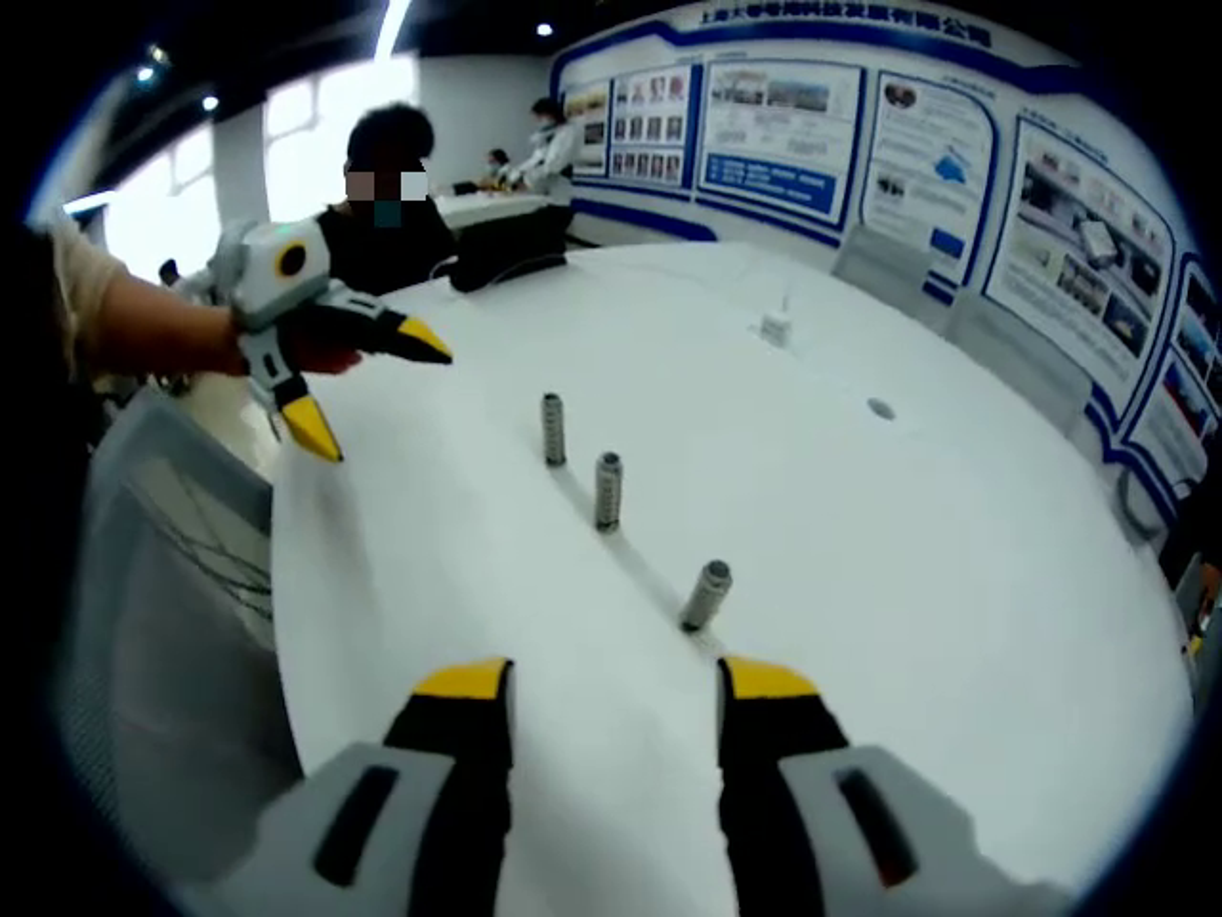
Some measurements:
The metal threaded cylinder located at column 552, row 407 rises 56 mm from the tabletop.
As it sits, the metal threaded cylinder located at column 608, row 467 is 57 mm tall.
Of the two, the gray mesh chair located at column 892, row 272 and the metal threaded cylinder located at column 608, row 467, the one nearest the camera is the metal threaded cylinder.
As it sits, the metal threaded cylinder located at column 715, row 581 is 55 mm tall.
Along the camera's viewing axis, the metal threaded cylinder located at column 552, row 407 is 263 mm out.
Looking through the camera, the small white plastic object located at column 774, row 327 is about 460 mm away.
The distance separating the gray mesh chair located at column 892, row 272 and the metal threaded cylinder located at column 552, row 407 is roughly 1886 mm.
